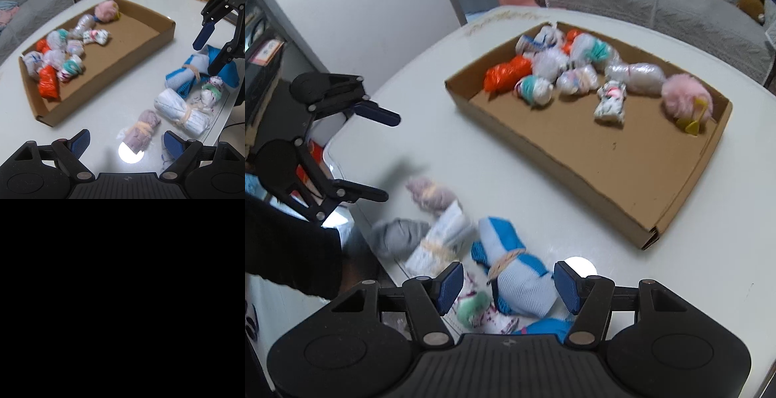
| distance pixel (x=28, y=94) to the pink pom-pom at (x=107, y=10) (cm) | 25 |
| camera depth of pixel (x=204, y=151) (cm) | 8 |
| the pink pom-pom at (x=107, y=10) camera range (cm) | 30 |
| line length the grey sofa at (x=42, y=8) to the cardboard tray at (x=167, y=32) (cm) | 91 |
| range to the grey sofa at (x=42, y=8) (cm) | 71 |
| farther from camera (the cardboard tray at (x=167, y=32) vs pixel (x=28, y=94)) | cardboard tray at (x=167, y=32) |
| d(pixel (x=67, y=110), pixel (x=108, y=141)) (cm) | 8 |
